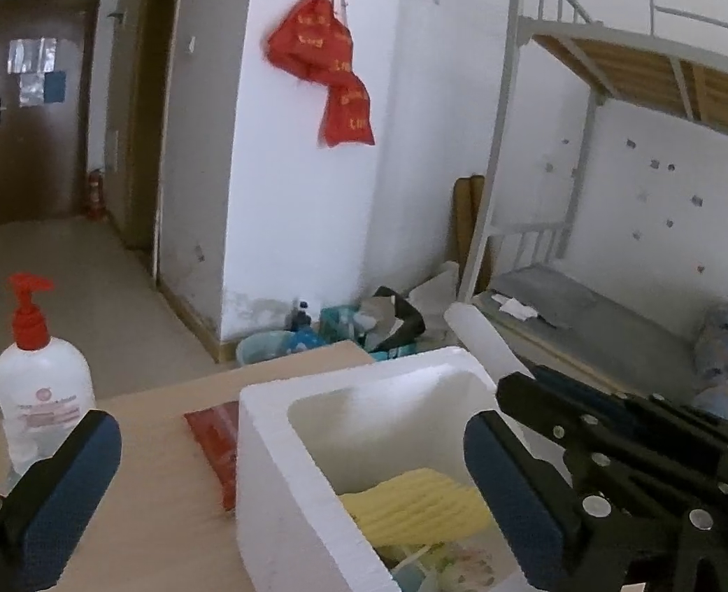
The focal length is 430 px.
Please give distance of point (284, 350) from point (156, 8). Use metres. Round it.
2.2
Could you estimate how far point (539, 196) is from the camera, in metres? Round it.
2.2
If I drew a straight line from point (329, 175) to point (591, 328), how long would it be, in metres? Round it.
1.2
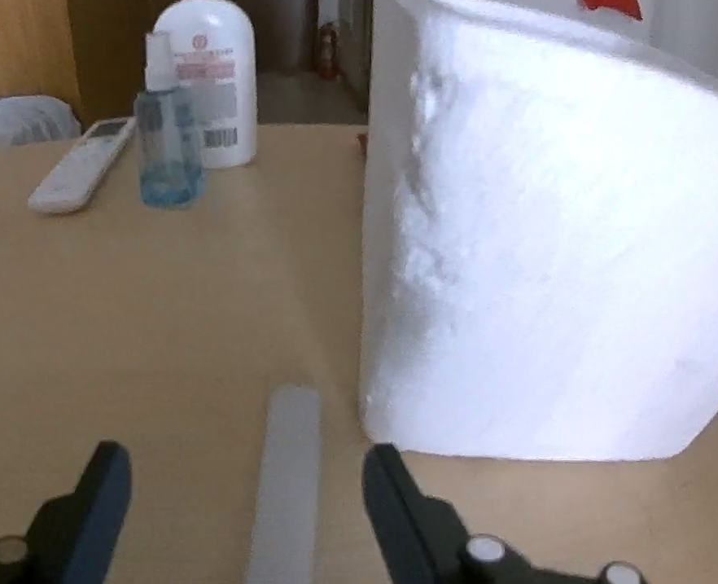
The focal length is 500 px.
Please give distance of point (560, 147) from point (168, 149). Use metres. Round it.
0.3
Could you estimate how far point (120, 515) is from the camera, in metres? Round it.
0.1
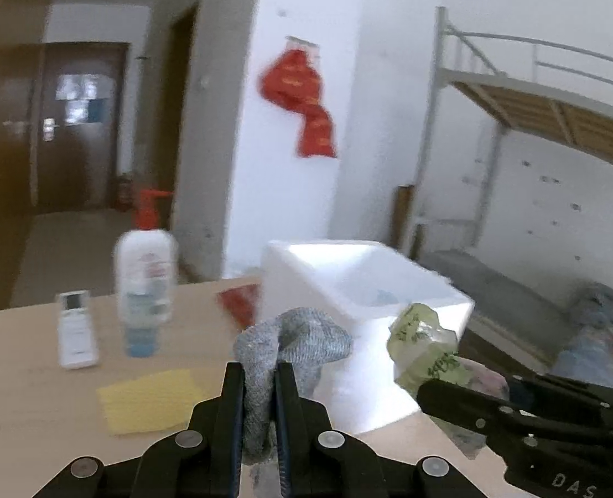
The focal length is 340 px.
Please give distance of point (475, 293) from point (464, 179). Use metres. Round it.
1.0
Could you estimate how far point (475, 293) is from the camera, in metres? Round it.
1.6
